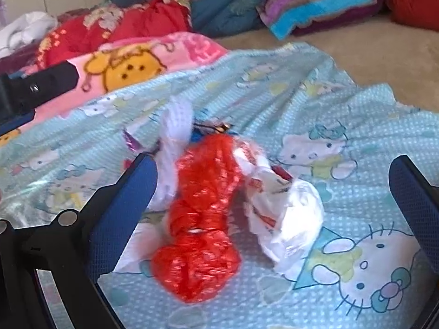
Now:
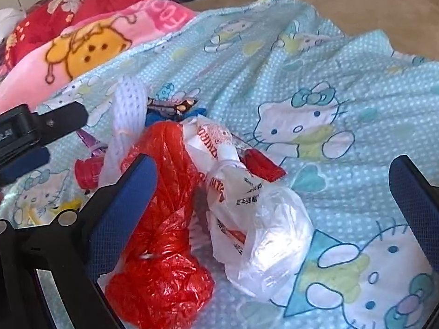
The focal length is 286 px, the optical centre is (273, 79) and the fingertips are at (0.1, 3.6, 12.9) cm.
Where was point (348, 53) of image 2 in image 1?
[358, 100]
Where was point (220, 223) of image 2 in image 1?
[255, 210]
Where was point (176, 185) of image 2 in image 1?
[223, 180]
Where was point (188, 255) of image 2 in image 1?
[226, 234]
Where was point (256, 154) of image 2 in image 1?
[280, 170]
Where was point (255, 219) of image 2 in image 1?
[285, 204]
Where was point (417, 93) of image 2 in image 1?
[410, 136]
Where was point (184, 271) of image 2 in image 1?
[223, 244]
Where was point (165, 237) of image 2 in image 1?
[211, 217]
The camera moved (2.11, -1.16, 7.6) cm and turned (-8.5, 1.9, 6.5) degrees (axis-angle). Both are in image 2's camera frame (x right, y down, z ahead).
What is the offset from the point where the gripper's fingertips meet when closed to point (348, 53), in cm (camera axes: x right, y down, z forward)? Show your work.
Same point in image 1: (358, 100)
Lens distortion: small
Without the rotation = (358, 100) rotated by (8.5, -1.9, -6.5) degrees = (347, 48)
Shift in y = 48 - 53 = -5 px, too small to triangulate
Depth ~ 34.3 cm
Right of the camera ~ 9.2 cm
Down from the camera ~ -3.2 cm
From the fingertips = (right, down, depth) - fingertips = (9.2, -3.2, 34.3) - (0.1, 3.6, 12.9) = (9.1, -6.8, 21.4) cm
Between the fingers? no
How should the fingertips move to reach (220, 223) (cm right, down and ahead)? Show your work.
Same point in image 1: (255, 210)
Lens distortion: significant, but it mostly cancels in the depth
Without the rotation = (255, 210) rotated by (8.5, -1.9, -6.5) degrees = (259, 163)
Shift in y = 163 - 223 = -60 px
Pixels from centre = 163 - 79 = 84 px
Depth = (focal length * move down - pixels from centre * move ahead) / shift = (286 * (-1.16) - 84 * 7.6) / (-60) = (-331.76 - 638.4) / (-60) = -970.16 / (-60) = 16.2 cm
Right of the camera ~ -3.4 cm
Down from the camera ~ 9.1 cm
From the fingertips = (right, down, depth) - fingertips = (-3.4, 9.1, 16.2) - (0.1, 3.6, 12.9) = (-3.5, 5.5, 3.3) cm
Between the fingers? no
